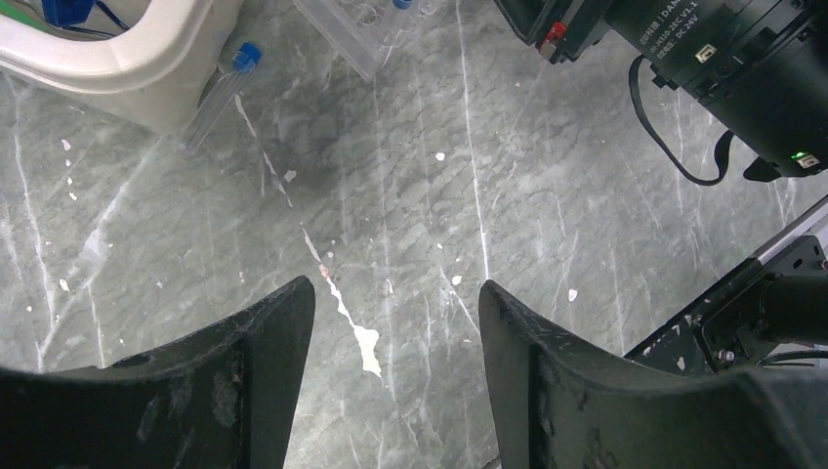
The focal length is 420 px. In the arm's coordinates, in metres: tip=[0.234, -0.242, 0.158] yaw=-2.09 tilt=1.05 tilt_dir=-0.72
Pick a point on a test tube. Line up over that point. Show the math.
Test tube: pixel (245, 59)
Where the gripper would land: (332, 289)
Error right in the picture ≈ -0.064 m
Error up in the picture ≈ 0.148 m
Picture right, in the arm's axes = (cos(yaw), sin(yaw)) = (cos(-2.09), sin(-2.09)) = (-0.496, -0.868)
Picture up, in the arm's axes = (-sin(yaw), cos(yaw)) = (0.868, -0.496)
Move = error right · picture right + error up · picture up = -0.064 · (-0.496, -0.868) + 0.148 · (0.868, -0.496) = (0.160, -0.018) m
Goal = tip + move = (0.234, -0.242) + (0.160, -0.018) = (0.394, -0.260) m
Length of the move = √(0.160² + (-0.018)²) = 0.161 m
Lined up to begin with (within 0.02 m)? 0.161 ≥ 0.02, so no
